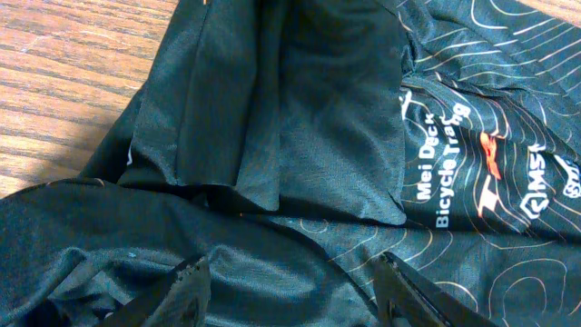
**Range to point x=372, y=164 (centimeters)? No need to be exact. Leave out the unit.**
16

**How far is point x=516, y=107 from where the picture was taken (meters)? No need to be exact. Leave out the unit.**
0.17

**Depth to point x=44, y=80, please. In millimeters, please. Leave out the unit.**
145

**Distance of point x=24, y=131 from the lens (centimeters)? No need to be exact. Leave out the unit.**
15

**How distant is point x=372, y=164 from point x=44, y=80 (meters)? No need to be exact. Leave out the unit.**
0.17

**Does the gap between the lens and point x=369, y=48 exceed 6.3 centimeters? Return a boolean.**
true

